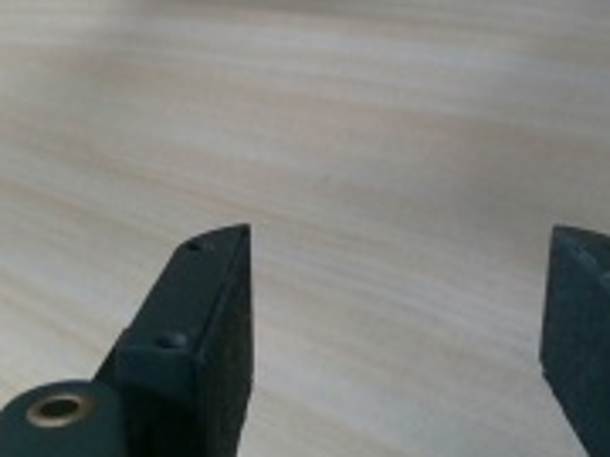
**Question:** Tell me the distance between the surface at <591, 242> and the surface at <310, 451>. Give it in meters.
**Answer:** 0.086

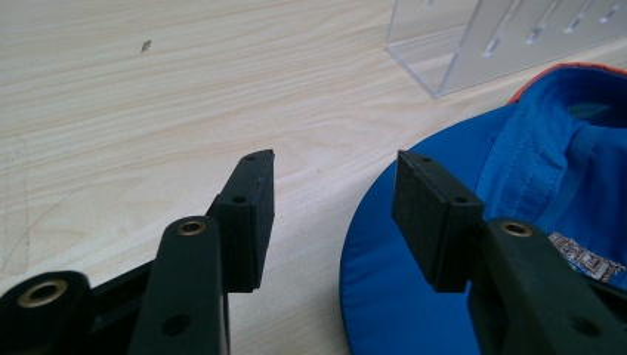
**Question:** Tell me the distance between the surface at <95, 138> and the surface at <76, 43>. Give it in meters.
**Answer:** 0.105

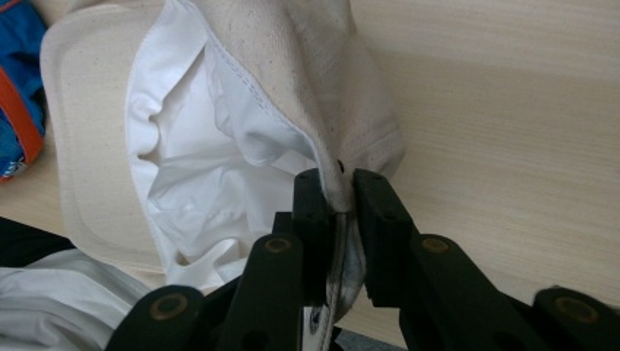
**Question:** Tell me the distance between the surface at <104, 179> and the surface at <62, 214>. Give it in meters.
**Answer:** 0.063

